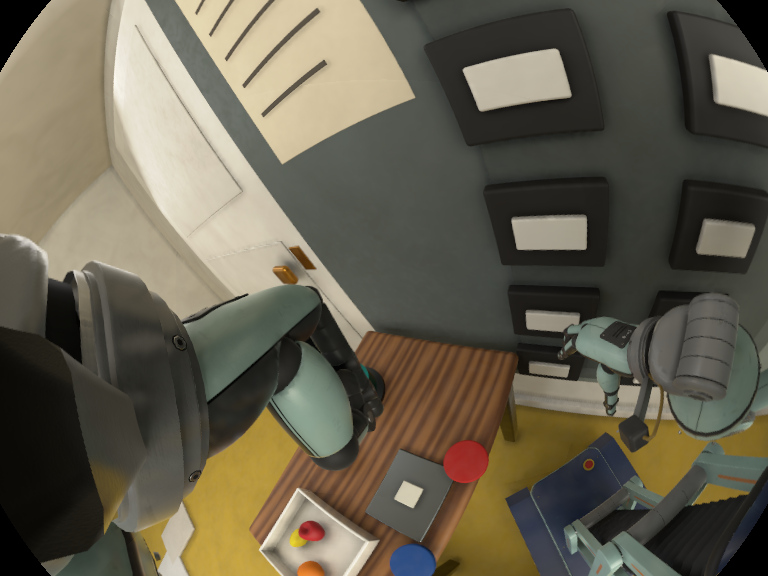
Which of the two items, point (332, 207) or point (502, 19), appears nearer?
point (502, 19)

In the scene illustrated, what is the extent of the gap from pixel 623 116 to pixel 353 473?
0.82 metres

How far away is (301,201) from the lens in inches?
22.78

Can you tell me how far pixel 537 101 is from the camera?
0.20 m

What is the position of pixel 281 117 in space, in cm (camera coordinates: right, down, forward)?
(-19.4, -32.3, 40.5)

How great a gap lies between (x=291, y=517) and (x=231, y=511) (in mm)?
1624

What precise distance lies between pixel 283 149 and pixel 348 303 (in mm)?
557

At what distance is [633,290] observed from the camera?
31.7cm

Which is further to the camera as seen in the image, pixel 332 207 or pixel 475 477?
pixel 332 207

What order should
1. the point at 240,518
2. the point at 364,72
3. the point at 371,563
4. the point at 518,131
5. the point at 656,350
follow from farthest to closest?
the point at 240,518
the point at 371,563
the point at 364,72
the point at 518,131
the point at 656,350

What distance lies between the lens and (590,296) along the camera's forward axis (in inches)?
14.14

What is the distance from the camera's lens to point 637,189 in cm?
21.5

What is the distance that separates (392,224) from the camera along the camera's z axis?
1.670 ft

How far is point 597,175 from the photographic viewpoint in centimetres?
24.1

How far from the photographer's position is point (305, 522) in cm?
42.1

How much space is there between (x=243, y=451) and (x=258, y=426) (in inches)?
10.49

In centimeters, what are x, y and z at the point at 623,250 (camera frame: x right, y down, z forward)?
(36.6, -5.7, 28.6)

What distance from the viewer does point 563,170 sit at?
0.27 meters

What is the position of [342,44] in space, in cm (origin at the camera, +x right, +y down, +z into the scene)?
(-5.8, -34.2, 25.9)

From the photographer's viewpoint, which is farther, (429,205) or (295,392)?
(429,205)

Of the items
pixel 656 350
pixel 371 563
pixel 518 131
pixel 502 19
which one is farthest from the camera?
pixel 371 563

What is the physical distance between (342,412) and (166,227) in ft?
9.38

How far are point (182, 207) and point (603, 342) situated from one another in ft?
4.99
